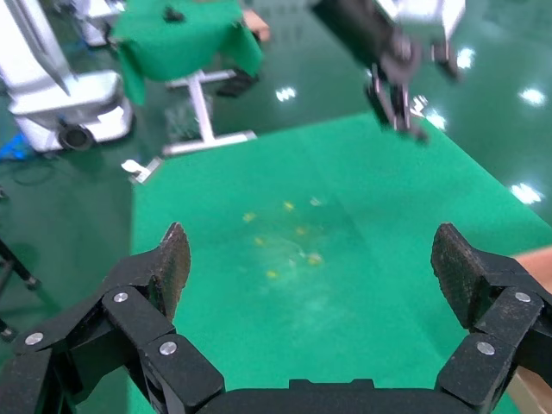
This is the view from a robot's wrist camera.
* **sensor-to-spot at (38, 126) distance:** 189 cm.
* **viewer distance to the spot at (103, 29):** 345 cm.
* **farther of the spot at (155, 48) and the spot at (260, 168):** The spot at (155, 48).
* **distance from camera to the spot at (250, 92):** 231 cm.
